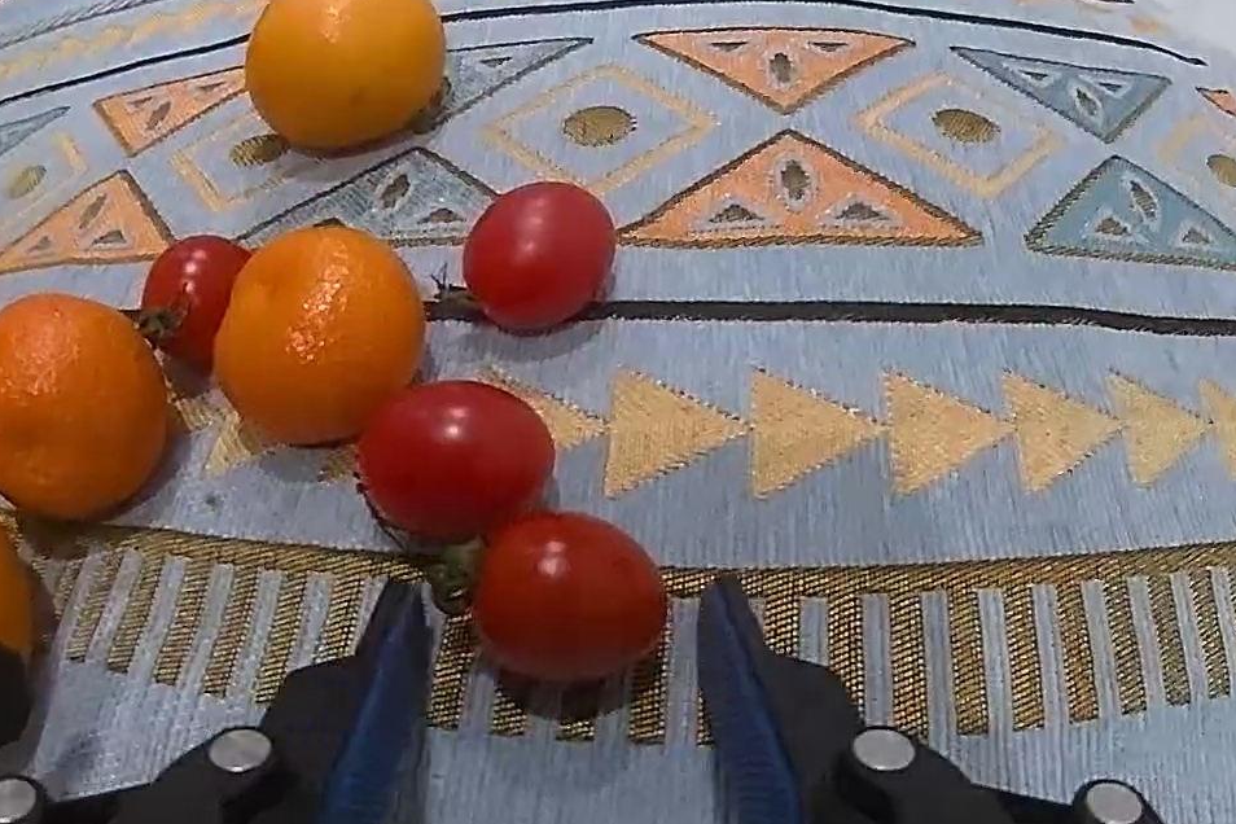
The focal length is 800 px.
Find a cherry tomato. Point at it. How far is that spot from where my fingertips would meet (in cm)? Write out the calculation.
Where the fingertips would meet: at (564, 624), depth: about 12.9 cm
Cherry tomato: at (566, 603), depth: about 10.6 cm
Ahead = object depth - fingertip depth = 10.6 - 12.9 = -2.3 cm
Right of the fingertips: about 0.0 cm
Down from the fingertips: about -1.0 cm
Distance = sqrt(ahead^2 + right^2 + down^2) = sqrt((-2.3)^2 + 0.0^2 + (-1.0)^2) = 2.5 cm
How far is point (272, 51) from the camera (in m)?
0.189
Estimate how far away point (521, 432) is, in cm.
12.8
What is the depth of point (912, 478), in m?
0.136
